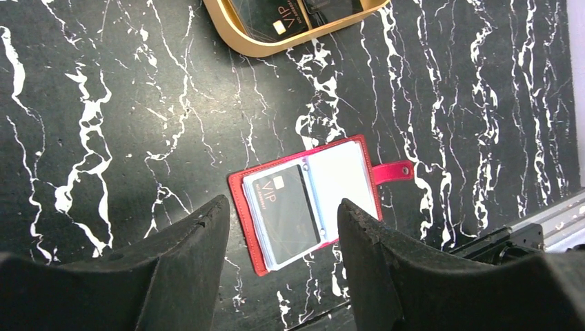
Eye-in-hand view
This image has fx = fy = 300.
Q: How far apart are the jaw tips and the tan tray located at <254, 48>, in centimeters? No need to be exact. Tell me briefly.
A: approx 16 centimeters
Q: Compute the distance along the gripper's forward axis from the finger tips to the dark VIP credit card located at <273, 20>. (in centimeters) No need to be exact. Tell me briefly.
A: Still 20 centimeters.
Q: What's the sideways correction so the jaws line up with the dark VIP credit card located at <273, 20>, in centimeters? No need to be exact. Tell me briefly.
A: 1 centimeter left, roughly.
